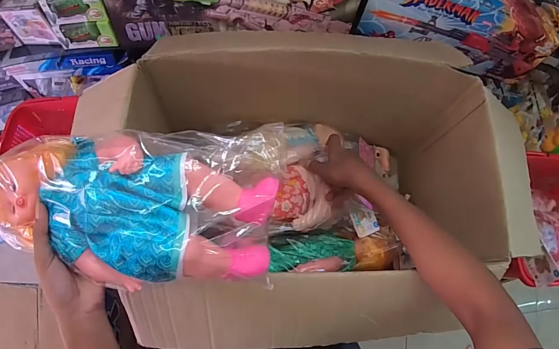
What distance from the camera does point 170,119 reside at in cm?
61.6

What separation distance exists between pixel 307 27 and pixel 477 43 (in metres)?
0.341

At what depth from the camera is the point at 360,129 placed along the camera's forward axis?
711 mm

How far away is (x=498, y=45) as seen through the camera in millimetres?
611

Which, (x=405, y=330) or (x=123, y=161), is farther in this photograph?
(x=405, y=330)

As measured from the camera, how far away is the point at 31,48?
0.682 meters

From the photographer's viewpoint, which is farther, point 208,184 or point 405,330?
point 405,330

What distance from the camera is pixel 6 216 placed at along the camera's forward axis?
0.971 ft

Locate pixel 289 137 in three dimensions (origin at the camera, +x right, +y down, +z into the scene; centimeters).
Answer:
(1.7, -6.4, 62.4)

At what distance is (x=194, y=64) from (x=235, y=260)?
0.955 feet

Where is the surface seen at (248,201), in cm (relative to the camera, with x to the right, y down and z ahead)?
(-2.8, 2.4, 32.5)

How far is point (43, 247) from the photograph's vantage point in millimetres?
293

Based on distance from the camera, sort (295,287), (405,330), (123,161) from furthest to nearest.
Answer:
(405,330) > (295,287) > (123,161)

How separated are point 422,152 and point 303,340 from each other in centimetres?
44.3

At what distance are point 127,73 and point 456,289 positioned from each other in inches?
19.07

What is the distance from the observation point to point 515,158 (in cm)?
49.6

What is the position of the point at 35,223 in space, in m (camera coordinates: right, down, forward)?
(-0.241, 0.040, 0.296)

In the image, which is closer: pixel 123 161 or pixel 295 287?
pixel 123 161

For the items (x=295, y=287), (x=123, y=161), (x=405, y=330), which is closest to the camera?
(x=123, y=161)

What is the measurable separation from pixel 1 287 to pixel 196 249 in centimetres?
60.4

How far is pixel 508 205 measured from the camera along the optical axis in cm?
43.7

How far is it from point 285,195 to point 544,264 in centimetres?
51.0

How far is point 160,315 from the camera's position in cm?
39.8
